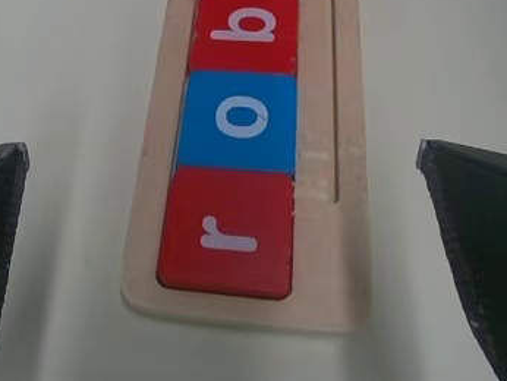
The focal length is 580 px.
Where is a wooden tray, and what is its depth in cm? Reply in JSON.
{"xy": [330, 298], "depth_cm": 13.6}
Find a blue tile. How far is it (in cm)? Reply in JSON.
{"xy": [239, 117], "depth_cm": 15.9}
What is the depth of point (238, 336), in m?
0.138
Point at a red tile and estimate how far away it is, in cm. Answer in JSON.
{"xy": [226, 245], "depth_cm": 14.0}
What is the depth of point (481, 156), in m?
0.090
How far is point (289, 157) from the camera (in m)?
0.151
